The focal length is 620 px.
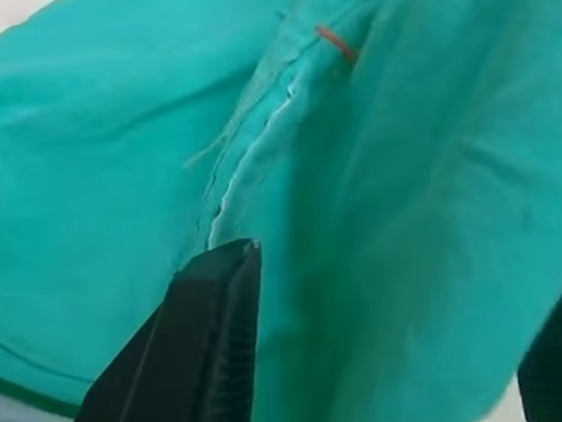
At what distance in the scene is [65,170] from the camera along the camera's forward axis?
155 mm

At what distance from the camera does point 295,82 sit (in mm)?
132

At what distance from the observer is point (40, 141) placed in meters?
0.157

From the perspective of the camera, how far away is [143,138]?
0.159m

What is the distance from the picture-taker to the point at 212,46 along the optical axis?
0.163 meters

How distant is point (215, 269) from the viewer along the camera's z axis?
0.270 feet

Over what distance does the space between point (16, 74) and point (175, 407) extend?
0.125 meters

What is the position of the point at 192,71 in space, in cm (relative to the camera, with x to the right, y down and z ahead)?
(-2.2, -3.6, 16.1)

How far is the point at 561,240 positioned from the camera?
65 mm

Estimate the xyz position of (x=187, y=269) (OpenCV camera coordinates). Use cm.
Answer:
(-1.2, 0.8, 8.4)

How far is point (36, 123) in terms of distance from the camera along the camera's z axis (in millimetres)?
158

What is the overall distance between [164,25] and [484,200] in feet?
0.412

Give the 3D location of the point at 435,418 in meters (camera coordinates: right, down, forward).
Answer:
(0.017, 0.023, 0.068)

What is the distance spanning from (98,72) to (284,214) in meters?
0.070

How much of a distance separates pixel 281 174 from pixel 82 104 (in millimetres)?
61

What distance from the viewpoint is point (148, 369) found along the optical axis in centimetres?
7.0
